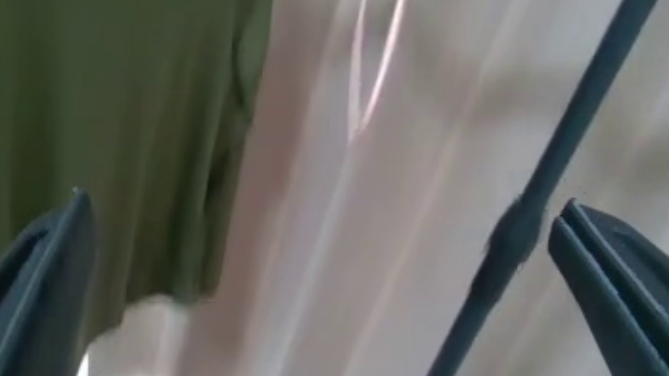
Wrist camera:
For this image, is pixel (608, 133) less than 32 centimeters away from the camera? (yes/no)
no
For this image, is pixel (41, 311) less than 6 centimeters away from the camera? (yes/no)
no
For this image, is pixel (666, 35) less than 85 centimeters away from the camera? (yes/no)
yes
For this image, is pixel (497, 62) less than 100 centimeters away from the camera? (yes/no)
yes
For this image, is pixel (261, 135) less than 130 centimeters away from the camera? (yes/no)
yes
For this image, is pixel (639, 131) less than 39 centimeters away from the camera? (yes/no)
no
